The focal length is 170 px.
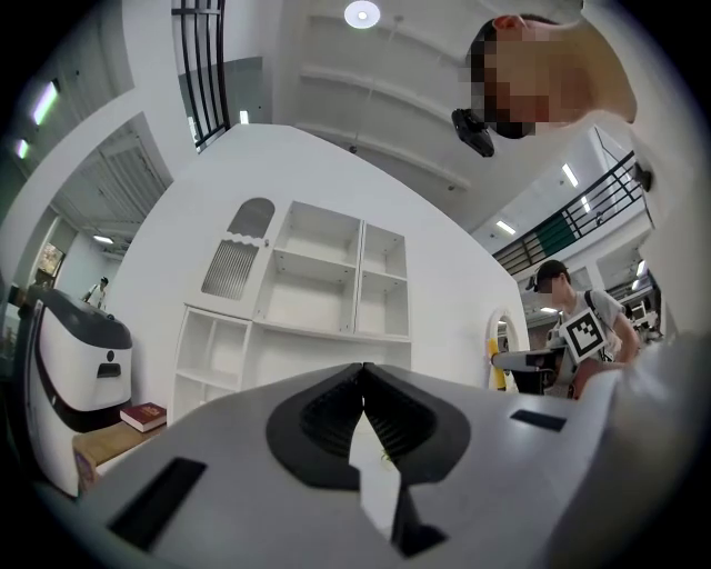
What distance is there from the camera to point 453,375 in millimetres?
1013

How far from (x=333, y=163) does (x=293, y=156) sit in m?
0.411

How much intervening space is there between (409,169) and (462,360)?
5009 mm

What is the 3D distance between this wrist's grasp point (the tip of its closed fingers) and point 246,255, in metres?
0.724

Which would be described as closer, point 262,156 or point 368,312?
point 368,312

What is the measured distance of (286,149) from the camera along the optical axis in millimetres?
1394

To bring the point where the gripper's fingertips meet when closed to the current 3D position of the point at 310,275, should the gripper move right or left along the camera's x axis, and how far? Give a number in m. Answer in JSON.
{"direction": "left", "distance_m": 0.280}

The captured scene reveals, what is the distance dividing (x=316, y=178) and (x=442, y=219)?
133.9 centimetres

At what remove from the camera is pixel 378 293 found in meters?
1.057

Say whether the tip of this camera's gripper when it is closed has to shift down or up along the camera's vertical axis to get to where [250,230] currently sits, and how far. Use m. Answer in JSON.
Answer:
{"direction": "up", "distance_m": 0.290}

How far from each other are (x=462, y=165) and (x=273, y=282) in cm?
576.6

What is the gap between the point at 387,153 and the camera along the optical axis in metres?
3.887

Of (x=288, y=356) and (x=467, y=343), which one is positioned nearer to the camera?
(x=288, y=356)

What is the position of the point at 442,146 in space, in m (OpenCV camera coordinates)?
(2.260, -3.748, 3.557)

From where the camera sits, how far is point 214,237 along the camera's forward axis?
594 millimetres

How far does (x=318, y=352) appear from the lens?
2.800ft

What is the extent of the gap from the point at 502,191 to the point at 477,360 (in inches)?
224.28

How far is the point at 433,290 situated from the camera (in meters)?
1.209

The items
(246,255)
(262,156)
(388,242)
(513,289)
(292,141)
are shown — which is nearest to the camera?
(246,255)

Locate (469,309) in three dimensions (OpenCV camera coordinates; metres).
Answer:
(0.930, 0.226, 1.273)

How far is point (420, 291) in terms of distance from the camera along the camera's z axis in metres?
1.164

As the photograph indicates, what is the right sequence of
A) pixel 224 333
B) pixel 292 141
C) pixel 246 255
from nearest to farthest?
pixel 246 255 < pixel 224 333 < pixel 292 141

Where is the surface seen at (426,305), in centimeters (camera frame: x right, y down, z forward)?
(46.8, 15.7, 113.7)

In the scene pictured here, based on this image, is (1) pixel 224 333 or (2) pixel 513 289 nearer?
(1) pixel 224 333

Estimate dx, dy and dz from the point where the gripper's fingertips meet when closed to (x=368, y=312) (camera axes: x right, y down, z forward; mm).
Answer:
(42, 125, 880)

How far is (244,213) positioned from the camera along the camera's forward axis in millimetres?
678

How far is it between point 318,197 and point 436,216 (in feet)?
3.937
